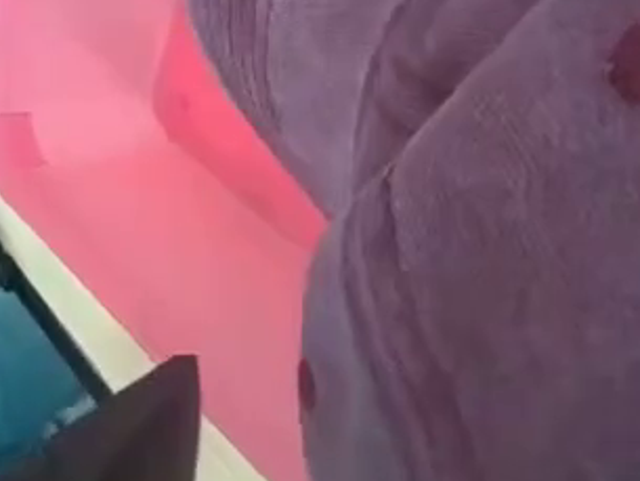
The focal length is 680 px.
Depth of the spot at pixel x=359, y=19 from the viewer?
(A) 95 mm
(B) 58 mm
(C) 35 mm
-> A
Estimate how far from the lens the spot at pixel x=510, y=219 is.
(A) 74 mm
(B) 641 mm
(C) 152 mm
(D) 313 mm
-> A
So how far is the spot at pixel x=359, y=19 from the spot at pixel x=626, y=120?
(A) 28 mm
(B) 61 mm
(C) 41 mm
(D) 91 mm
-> C
